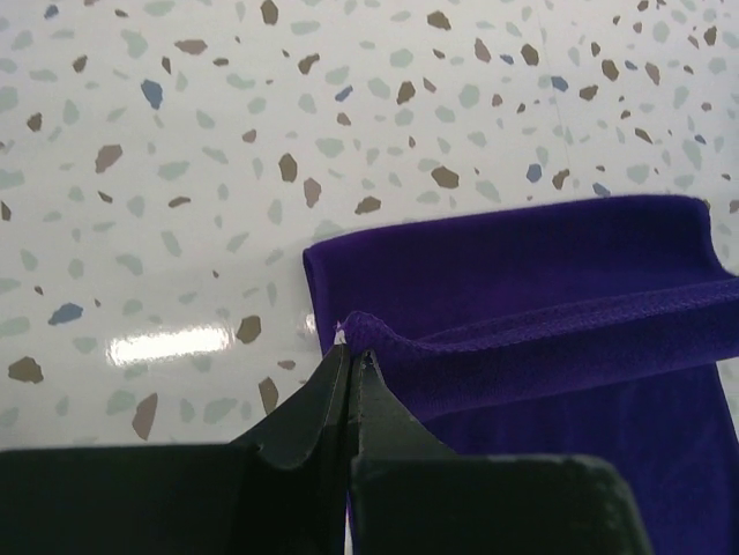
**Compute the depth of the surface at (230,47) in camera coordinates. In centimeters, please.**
31.5

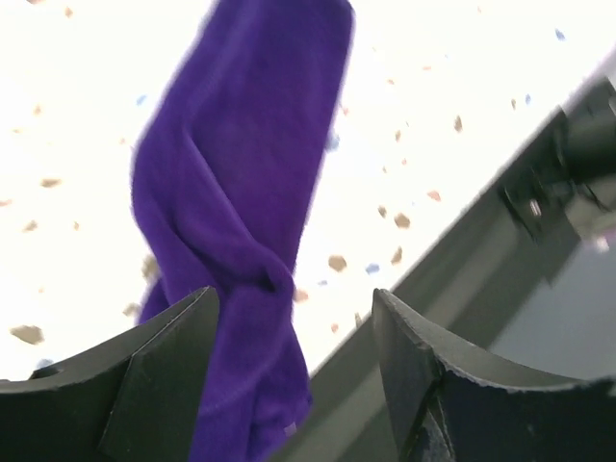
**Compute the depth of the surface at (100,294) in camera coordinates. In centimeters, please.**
24.6

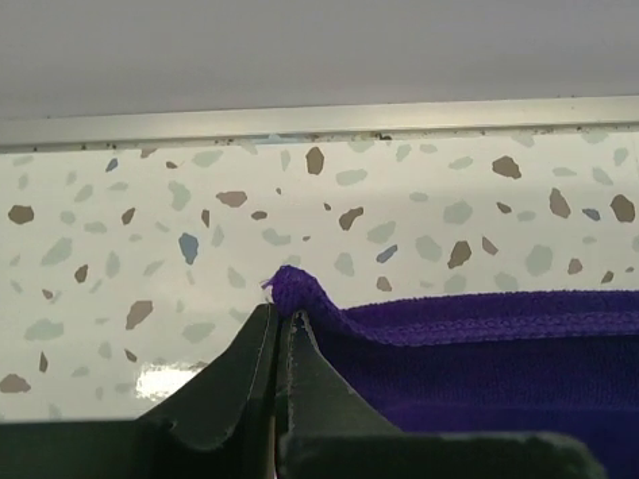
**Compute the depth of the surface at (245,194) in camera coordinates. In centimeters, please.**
35.6

